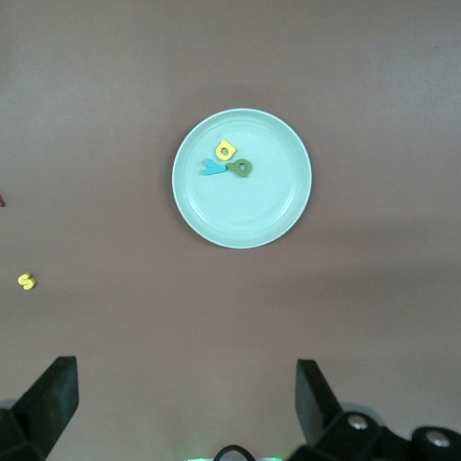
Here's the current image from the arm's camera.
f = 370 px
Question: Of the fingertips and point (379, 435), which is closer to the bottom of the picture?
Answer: point (379, 435)

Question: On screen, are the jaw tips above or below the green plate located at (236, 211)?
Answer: below

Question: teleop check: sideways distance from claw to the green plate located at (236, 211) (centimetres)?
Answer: right by 4.8

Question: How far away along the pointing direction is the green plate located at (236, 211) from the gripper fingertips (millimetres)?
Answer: 405

